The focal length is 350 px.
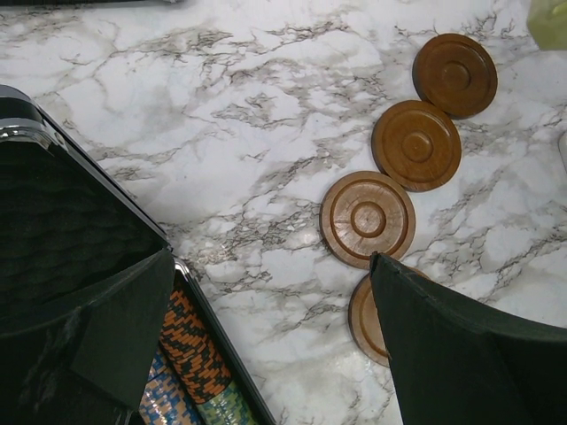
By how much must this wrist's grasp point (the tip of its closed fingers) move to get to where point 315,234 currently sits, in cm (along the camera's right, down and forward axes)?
(3.9, 0.0, 23.4)

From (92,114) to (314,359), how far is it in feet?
1.148

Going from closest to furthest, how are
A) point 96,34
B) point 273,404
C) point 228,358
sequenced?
1. point 228,358
2. point 273,404
3. point 96,34

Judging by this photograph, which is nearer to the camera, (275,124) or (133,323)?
(133,323)

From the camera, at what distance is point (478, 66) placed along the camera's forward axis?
1.420 feet

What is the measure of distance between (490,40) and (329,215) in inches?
13.00

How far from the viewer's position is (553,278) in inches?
16.50

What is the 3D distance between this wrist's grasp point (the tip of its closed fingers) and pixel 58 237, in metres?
0.165

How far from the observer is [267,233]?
37.5 centimetres

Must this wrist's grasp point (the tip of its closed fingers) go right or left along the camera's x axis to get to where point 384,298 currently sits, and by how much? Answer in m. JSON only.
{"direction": "right", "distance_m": 0.043}

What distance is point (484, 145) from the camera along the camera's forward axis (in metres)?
0.429

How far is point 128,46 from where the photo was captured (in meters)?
0.380

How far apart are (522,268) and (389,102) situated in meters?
0.257

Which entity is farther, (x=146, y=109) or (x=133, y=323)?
(x=146, y=109)

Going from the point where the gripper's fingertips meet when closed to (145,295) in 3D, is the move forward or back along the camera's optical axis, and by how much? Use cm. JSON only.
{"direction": "back", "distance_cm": 3.0}

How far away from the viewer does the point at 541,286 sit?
0.415 meters

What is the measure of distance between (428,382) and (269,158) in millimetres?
320

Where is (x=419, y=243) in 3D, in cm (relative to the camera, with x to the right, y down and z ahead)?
(15.4, 3.1, 39.9)

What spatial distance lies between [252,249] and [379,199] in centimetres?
15.2

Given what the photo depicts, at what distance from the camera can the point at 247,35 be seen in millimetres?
403

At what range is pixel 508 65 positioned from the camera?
0.451 metres

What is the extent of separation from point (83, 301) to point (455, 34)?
19.82 inches

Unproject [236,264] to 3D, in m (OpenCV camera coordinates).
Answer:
(-0.052, 0.050, 0.366)

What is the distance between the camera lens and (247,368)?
35.4cm

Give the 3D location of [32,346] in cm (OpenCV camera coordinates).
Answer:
(-4.9, 2.5, 6.6)

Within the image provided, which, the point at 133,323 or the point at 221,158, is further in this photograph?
the point at 221,158

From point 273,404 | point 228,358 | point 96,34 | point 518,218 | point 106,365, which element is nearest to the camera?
point 106,365
